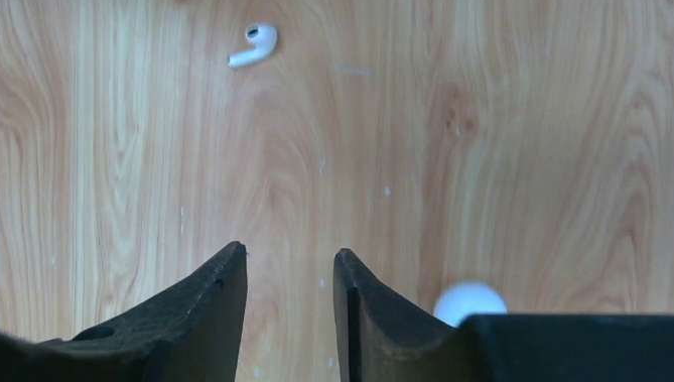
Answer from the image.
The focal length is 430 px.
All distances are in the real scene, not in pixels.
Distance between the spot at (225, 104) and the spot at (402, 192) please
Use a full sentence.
The Euclidean distance from the spot at (225, 104) to the spot at (402, 192) measures 113 mm.

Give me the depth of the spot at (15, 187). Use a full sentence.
Along the camera's viewing axis, the spot at (15, 187) is 245 mm out.

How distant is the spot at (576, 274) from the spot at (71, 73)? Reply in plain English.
Straight-line distance, the spot at (71, 73) to the spot at (576, 274): 316 mm.

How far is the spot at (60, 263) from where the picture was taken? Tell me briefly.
The spot at (60, 263) is at a depth of 249 mm.

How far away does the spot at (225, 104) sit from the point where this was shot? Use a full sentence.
Measured from the camera, the spot at (225, 104) is 245 mm away.

